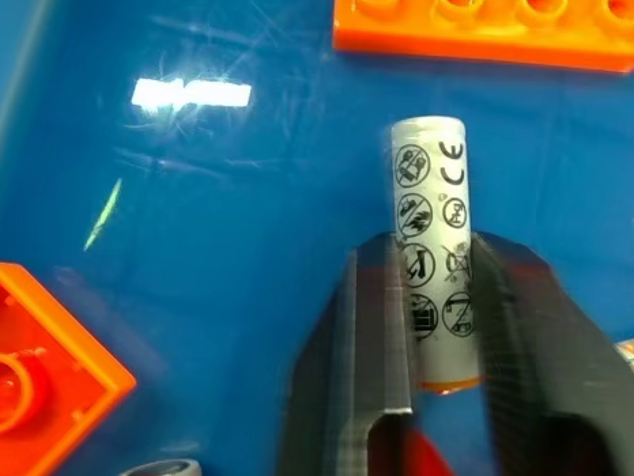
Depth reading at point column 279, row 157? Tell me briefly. Approximately 112 millimetres.
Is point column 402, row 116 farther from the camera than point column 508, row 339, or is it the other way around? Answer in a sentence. I'd go with point column 402, row 116.
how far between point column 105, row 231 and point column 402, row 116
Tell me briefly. Roughly 64 millimetres in a straight line.
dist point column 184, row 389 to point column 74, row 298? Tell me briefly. roughly 28 millimetres
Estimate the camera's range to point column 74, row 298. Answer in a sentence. I'd estimate 107 millimetres.
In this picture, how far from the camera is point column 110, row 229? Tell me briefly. About 109 millimetres from the camera.
